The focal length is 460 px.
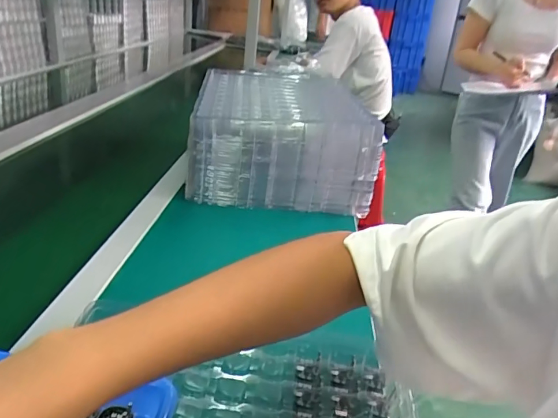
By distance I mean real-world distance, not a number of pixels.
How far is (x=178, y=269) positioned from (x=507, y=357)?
57.6cm

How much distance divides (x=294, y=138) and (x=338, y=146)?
2.76 inches

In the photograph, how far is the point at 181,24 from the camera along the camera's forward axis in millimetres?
2712

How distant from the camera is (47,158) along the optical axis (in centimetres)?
142.7

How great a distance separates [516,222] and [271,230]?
0.524 metres

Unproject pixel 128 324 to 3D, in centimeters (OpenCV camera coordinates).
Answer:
(-8.1, 6.2, 24.6)

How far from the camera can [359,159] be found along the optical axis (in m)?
0.725

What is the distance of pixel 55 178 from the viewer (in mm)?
1481

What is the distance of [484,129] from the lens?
1.768m

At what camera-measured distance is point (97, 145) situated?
4.518 feet

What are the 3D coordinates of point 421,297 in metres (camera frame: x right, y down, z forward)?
(0.089, 0.055, 0.287)

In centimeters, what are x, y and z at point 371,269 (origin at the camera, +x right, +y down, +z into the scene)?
(6.3, 4.1, 31.2)

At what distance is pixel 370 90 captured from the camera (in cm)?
189.2

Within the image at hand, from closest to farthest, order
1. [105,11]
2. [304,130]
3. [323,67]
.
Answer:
[304,130], [323,67], [105,11]

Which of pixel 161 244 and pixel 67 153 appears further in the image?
pixel 67 153

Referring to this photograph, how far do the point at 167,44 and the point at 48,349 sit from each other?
2.507m

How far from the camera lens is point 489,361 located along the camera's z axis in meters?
0.287

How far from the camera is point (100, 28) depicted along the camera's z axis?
6.209ft

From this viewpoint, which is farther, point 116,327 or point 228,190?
point 228,190

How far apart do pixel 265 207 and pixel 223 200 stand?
0.068 meters

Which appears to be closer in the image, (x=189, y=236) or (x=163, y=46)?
(x=189, y=236)

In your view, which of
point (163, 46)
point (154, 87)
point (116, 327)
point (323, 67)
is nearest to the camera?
point (116, 327)

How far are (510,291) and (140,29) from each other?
2.394 meters
